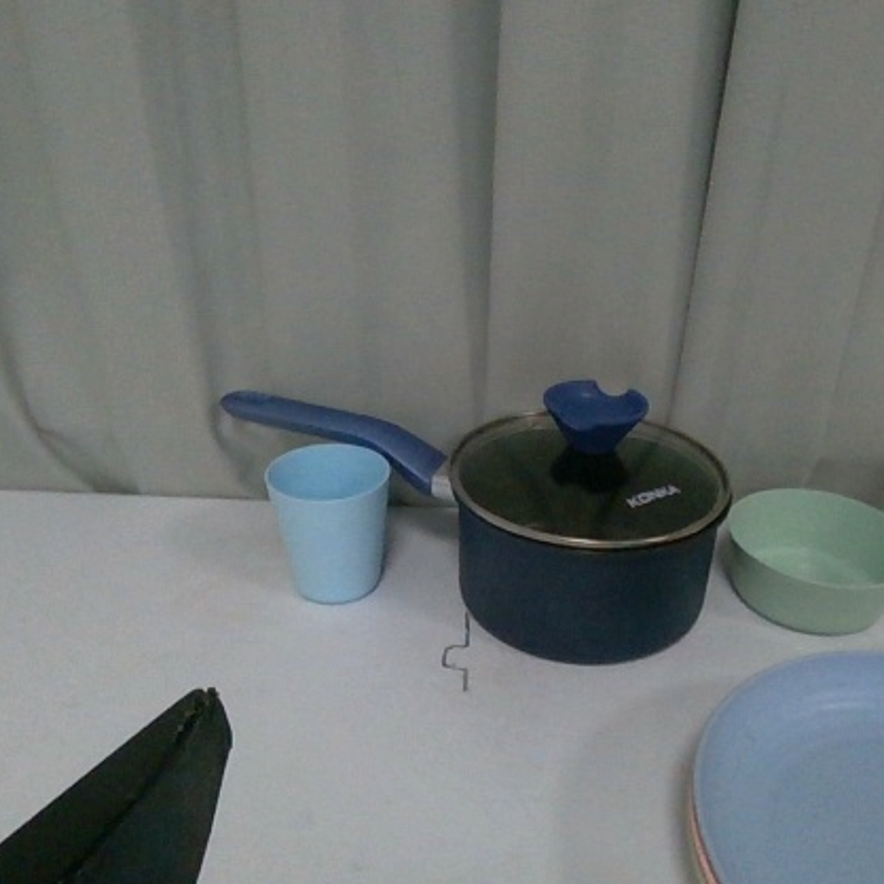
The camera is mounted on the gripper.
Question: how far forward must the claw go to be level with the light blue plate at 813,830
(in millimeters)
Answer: 188 millimetres

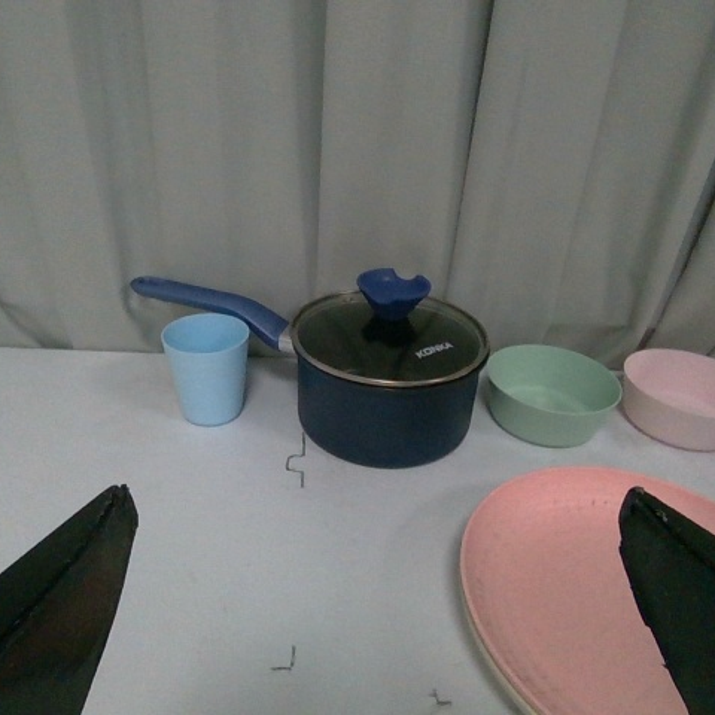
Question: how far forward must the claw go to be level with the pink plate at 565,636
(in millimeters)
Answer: 151 millimetres

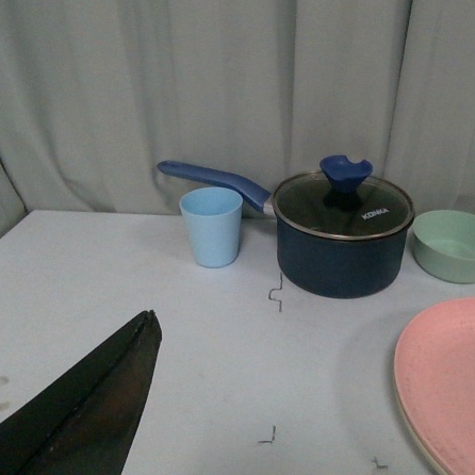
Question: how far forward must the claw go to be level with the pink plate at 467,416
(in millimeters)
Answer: 152 millimetres

